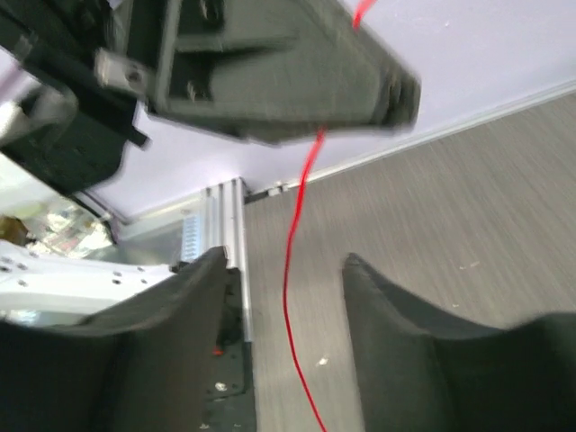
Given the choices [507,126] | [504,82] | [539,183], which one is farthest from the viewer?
[504,82]

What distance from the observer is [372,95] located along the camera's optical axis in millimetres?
80

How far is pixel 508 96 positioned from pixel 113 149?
0.695 m

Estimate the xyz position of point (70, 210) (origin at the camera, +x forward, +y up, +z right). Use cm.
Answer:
(79.9, 1.3, -50.0)

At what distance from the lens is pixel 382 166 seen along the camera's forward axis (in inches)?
24.46

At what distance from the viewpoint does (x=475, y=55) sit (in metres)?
0.578

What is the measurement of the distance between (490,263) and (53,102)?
503 millimetres

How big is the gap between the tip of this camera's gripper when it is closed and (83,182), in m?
0.165

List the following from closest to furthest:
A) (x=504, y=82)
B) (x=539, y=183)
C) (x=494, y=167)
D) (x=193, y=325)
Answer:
(x=193, y=325)
(x=539, y=183)
(x=494, y=167)
(x=504, y=82)

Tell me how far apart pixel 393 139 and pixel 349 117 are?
0.605 metres

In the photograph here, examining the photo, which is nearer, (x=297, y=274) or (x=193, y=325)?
(x=193, y=325)

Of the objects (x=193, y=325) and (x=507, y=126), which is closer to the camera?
(x=193, y=325)

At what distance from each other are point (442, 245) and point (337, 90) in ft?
1.544

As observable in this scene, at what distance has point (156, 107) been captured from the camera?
0.416 feet

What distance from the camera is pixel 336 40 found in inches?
3.53

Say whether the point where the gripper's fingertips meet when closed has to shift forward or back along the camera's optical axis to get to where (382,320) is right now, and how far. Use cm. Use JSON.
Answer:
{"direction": "back", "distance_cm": 6.2}

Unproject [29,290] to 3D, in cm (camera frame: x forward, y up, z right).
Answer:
(34.1, -7.3, -25.4)

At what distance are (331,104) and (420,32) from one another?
555 mm

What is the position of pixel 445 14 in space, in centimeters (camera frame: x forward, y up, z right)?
(52.3, 30.1, 23.5)

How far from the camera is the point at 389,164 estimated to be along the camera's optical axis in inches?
24.39

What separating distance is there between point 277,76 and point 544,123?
2.050 feet

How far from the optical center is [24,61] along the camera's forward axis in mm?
183

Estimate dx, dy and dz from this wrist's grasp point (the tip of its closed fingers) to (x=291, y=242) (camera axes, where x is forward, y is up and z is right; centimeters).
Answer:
(43.4, -2.6, 0.6)

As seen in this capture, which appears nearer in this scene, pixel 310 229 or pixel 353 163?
pixel 310 229

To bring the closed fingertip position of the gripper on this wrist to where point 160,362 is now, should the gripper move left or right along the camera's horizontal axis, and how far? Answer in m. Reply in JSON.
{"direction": "left", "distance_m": 0.025}

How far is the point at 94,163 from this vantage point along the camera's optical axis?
0.225 metres

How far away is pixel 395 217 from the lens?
55.5cm
